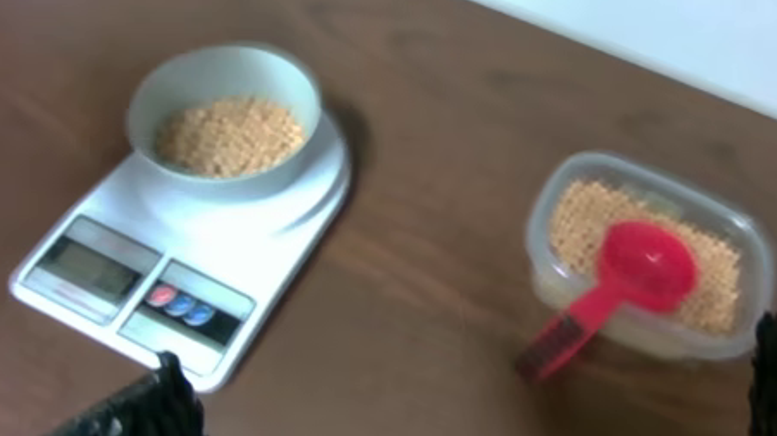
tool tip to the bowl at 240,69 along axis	13 in
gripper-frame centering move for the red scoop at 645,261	5 in to the right, 5 in down
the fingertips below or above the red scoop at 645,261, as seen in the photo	below
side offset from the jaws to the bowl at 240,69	6 in to the left
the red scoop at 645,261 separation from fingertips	12 in
